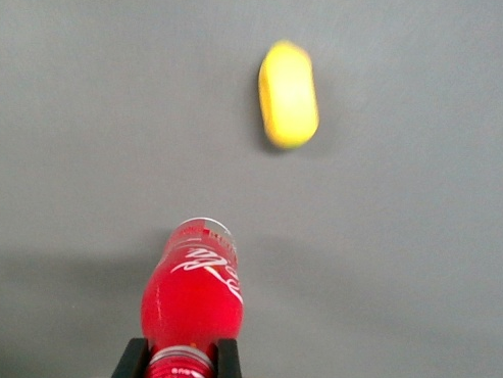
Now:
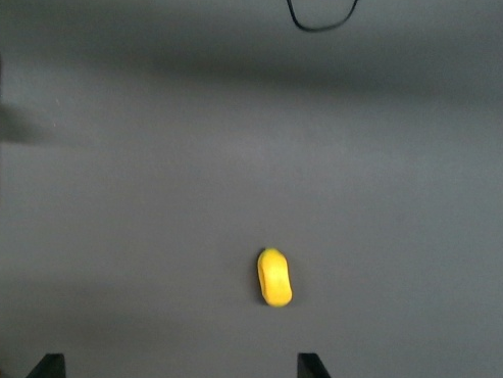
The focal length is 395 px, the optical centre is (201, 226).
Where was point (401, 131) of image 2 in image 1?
out of view
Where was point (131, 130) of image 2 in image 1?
out of view
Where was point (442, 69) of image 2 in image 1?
out of view
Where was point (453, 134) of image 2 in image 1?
out of view
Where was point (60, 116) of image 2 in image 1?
out of view
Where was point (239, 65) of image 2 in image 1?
out of view
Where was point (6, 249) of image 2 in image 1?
out of view
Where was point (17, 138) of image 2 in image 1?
out of view
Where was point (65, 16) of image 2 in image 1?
out of view
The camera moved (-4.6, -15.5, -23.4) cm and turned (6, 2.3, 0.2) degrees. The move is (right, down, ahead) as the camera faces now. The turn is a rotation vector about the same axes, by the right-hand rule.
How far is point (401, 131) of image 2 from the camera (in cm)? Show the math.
Same point in image 1: out of view, so can't triangulate
Estimated depth ≈ 59.8 cm
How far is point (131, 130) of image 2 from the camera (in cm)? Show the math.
Same point in image 1: out of view, so can't triangulate
Estimated depth ≈ 58.7 cm
